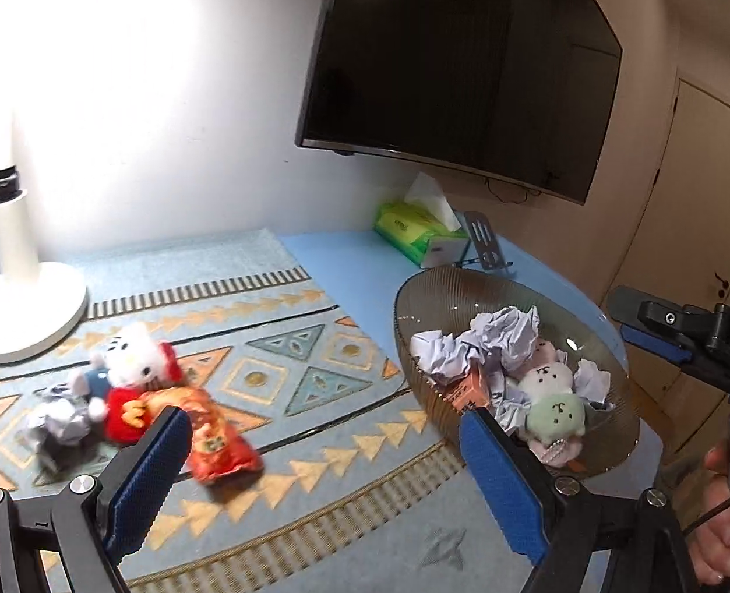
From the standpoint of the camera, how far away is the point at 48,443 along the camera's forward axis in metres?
0.138

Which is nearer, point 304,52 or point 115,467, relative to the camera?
point 115,467

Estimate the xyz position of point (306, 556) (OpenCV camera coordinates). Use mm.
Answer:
(-30, 152, 167)

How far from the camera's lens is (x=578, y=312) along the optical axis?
0.443 m

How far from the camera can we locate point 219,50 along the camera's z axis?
312 mm

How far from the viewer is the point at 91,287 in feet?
0.987

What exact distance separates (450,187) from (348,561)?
64.0cm

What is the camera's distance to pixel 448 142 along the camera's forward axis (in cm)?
46.3

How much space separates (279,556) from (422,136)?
463mm

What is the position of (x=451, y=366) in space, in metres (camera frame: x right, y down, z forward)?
(0.069, 0.054, 0.274)

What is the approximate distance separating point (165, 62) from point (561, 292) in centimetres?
58.2

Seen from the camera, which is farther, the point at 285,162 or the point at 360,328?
the point at 285,162

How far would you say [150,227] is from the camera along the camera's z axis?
37.9 centimetres

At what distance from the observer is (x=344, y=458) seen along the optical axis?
0.236 meters

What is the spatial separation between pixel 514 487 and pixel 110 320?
13.53 inches

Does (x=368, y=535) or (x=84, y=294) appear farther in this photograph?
(x=84, y=294)

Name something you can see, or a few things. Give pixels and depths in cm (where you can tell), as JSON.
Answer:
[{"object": "wall TV", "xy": [455, 50], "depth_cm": 38.0}, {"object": "ribbed glass bowl", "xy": [444, 283]}, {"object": "green tissue box", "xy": [415, 231], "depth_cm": 54.1}, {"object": "metal phone stand", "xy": [485, 243], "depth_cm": 49.5}, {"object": "patterned rug", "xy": [269, 534], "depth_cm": 17.3}, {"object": "white desk lamp", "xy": [18, 295], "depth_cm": 23.3}]

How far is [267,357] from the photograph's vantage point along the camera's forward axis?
0.301 metres
